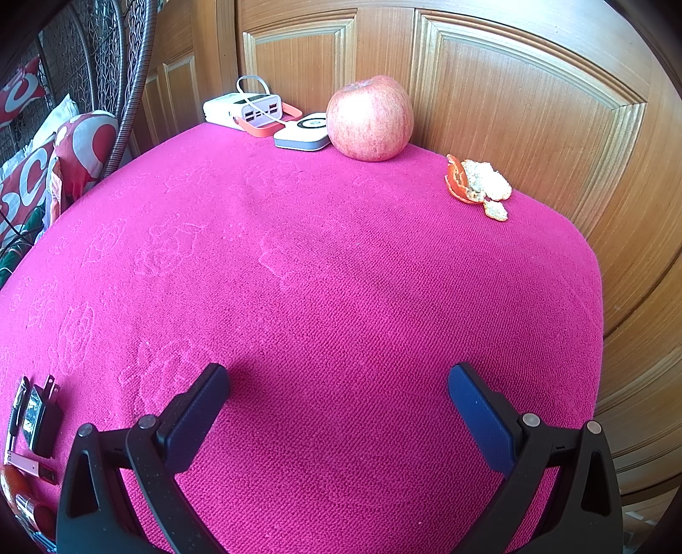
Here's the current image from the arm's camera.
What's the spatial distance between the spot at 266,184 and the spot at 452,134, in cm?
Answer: ~20.4 cm
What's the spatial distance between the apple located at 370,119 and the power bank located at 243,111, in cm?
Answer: ~20.1 cm
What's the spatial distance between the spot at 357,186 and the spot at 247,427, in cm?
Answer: ~18.5 cm
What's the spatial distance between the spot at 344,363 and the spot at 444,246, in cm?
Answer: ~10.2 cm
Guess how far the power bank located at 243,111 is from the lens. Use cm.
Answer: ~27.5 cm
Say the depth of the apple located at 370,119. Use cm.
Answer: ~18.5 cm
